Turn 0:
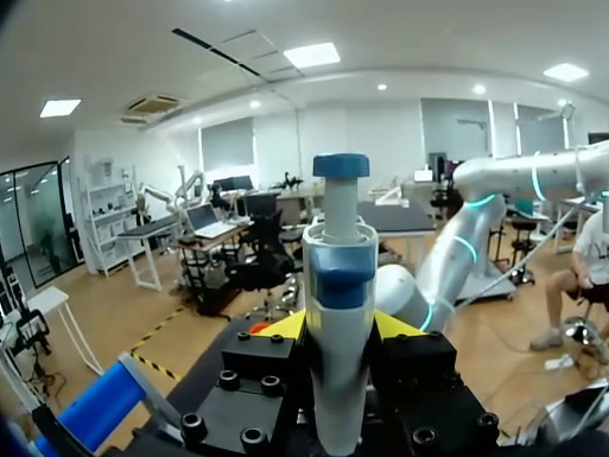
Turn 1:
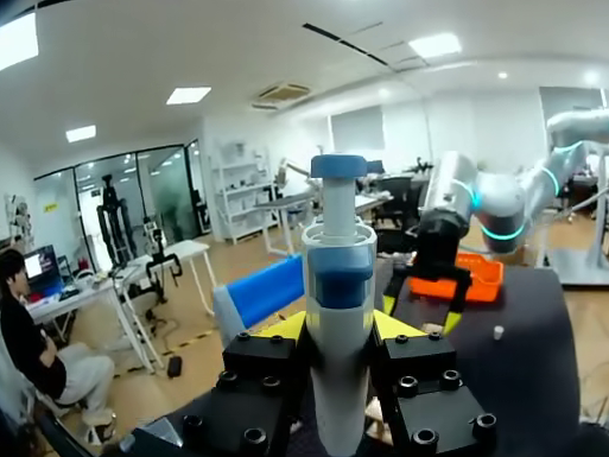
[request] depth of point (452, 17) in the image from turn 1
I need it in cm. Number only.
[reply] 151
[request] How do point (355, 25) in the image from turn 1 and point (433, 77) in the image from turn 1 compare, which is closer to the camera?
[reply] point (355, 25) in the image from turn 1
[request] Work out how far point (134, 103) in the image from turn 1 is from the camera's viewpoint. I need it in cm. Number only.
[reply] 283
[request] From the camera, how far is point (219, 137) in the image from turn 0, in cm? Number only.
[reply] 565
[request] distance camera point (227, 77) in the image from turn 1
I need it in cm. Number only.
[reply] 297
